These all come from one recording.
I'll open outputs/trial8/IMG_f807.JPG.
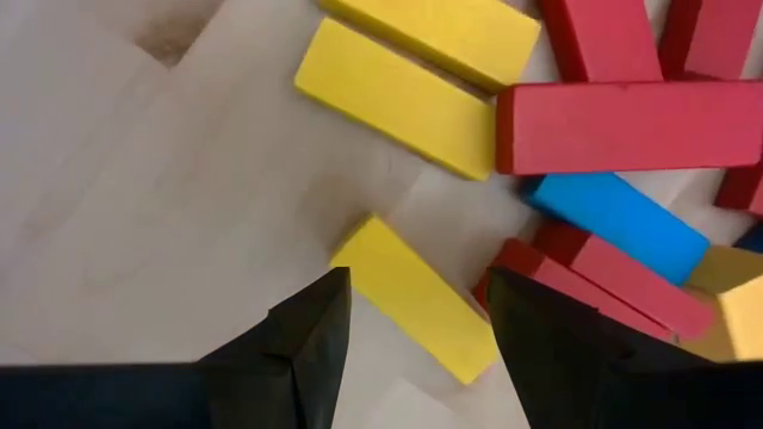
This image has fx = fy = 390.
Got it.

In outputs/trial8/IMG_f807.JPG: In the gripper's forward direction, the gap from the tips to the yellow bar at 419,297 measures 1.1 in.
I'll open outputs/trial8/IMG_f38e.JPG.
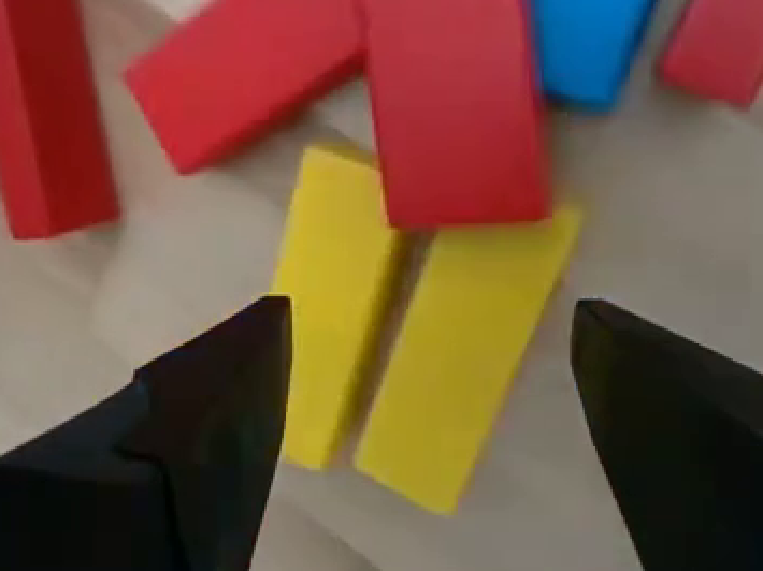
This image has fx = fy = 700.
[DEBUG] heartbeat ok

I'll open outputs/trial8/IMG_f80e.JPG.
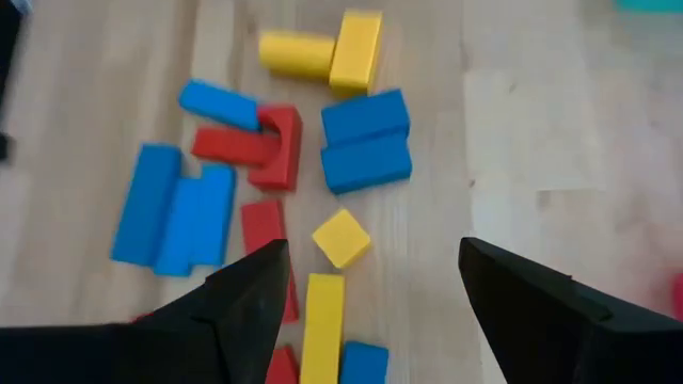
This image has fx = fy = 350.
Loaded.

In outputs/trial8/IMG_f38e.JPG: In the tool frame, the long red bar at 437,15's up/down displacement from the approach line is 1.7 in up.
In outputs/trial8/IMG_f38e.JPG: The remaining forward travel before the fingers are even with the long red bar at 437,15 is 1.1 in.
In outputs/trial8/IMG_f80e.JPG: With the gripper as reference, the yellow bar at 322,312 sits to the left.
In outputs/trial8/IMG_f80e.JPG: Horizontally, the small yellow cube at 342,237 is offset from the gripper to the left.
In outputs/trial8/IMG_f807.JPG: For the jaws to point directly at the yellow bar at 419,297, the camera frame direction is down.
